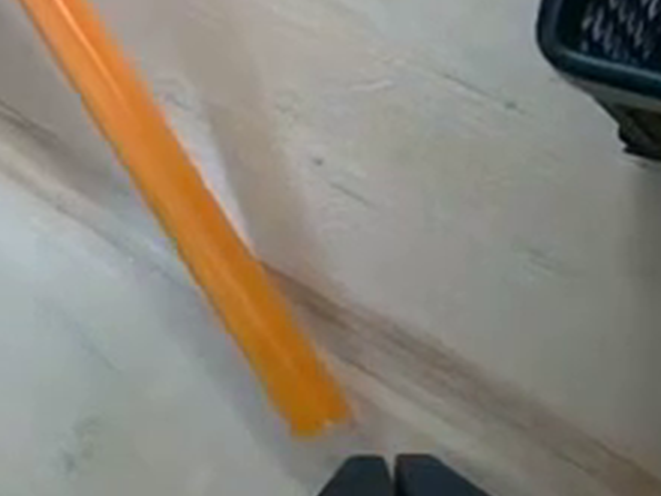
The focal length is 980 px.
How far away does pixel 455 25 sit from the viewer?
4.49 inches

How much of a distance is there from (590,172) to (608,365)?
0.020m

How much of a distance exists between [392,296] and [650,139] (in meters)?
0.037

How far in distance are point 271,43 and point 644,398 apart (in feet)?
0.203

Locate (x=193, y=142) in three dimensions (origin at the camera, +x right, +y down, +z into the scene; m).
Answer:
(-0.018, -0.013, 0.129)

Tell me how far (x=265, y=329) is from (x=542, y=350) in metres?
0.032

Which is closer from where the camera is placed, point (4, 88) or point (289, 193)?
point (289, 193)

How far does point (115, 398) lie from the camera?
0.131m

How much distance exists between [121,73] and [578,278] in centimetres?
6.4

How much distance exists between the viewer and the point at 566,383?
0.341 ft

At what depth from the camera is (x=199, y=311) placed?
126mm

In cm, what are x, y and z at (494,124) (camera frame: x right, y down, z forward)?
(1.8, -1.3, 11.1)

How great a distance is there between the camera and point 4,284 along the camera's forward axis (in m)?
0.142

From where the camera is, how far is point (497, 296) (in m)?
0.108

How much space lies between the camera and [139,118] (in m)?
0.126

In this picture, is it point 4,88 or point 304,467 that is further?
point 4,88

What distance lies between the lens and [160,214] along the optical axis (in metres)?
0.123

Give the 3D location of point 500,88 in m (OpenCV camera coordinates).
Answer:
(0.019, -0.017, 0.111)

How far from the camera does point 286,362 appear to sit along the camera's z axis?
114mm

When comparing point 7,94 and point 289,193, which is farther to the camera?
point 7,94
